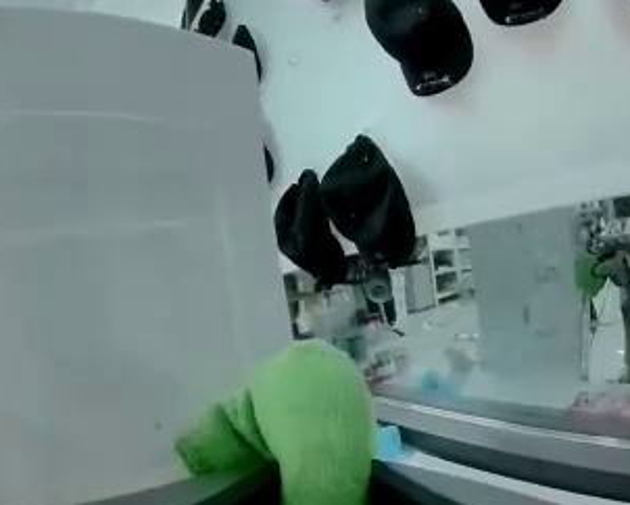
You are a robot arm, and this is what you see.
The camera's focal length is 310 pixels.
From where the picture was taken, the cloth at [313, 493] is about 7.3 centimeters away.
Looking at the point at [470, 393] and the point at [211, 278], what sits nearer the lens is the point at [211, 278].
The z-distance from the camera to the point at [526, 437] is 37.3 centimeters.
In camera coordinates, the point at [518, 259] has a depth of 47.1 centimeters.
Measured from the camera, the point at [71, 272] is 8.5 centimeters away.
